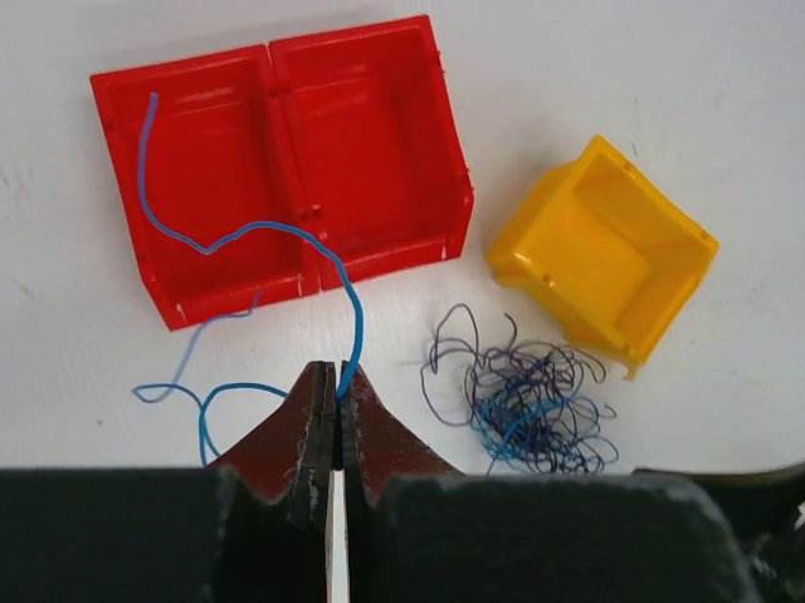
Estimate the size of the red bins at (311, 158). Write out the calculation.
True size ~ 23.8 cm
Edges: (123, 205), (454, 123)
Size in the image = sqrt((454 - 123)**2 + (205 - 123)**2) = 341 px
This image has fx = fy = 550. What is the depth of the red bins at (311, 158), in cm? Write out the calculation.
Depth = focal length * true size / size in the image = 550 * 23.8 / 341 = 38.4 cm
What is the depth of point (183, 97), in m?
0.401
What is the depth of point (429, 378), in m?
0.479
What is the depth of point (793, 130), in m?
0.535
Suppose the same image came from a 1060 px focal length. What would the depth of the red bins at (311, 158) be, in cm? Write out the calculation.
Depth = focal length * true size / size in the image = 1060 * 23.8 / 341 = 74.0 cm
